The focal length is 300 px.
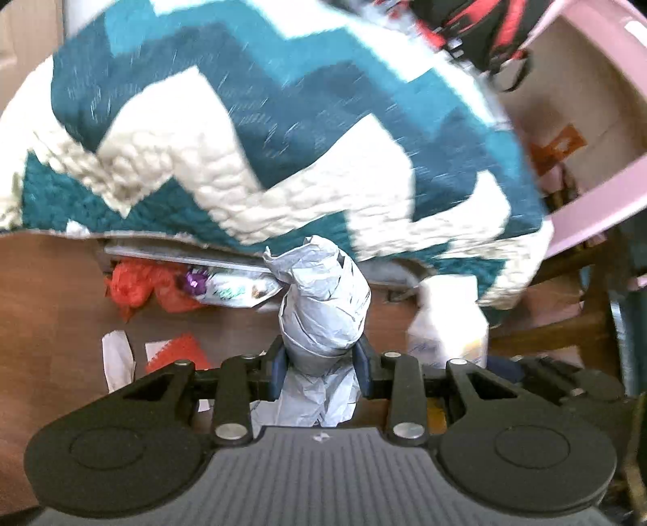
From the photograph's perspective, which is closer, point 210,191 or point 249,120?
point 249,120

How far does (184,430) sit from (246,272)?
458 millimetres

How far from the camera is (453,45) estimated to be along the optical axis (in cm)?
38.7

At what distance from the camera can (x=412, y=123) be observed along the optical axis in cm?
25.6

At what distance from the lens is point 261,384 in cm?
9.4

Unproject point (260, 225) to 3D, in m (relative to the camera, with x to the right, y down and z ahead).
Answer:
(-0.055, -0.040, 0.276)

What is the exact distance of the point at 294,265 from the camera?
118 millimetres

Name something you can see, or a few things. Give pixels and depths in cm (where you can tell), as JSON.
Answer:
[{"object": "red bag", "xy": [138, 287], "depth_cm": 41.8}, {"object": "white scrap", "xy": [117, 360], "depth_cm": 38.6}, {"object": "wooden chair leg", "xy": [566, 324], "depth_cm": 32.2}, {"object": "red packet", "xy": [178, 352]}]

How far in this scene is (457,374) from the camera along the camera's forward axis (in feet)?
0.269

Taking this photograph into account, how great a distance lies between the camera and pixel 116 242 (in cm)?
36.3

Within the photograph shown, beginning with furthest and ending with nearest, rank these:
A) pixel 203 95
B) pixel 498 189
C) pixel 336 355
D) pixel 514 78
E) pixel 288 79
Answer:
pixel 514 78
pixel 498 189
pixel 288 79
pixel 203 95
pixel 336 355

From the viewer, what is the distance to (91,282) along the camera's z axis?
0.420 m

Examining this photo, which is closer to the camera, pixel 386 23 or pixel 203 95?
pixel 203 95

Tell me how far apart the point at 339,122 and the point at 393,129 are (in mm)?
55

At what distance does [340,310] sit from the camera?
0.122 meters

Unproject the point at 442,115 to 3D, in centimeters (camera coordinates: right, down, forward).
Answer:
(13.7, -17.2, 29.0)

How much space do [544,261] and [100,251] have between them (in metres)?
0.711

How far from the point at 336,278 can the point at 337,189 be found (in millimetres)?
134
